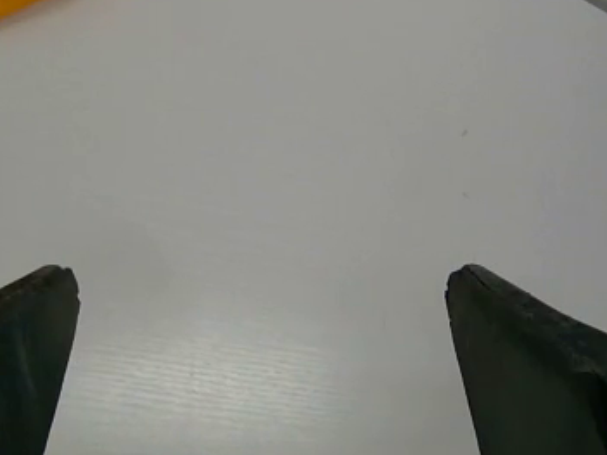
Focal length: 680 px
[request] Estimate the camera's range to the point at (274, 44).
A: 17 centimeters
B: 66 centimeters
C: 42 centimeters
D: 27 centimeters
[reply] C: 42 centimeters
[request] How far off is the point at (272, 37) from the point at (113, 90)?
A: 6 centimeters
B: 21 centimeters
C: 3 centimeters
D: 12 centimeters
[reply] D: 12 centimeters
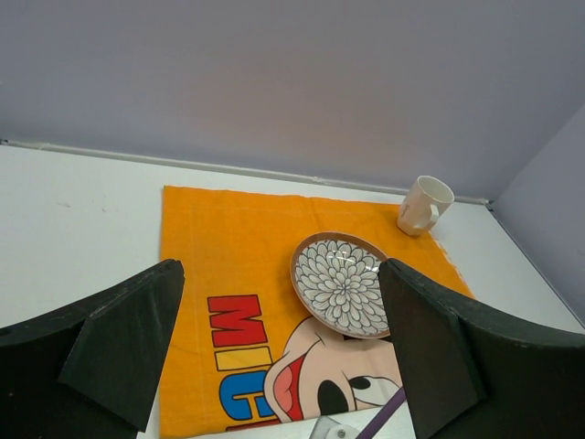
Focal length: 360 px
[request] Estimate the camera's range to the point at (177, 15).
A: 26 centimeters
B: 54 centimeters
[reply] B: 54 centimeters
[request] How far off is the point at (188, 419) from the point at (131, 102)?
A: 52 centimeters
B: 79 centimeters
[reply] A: 52 centimeters
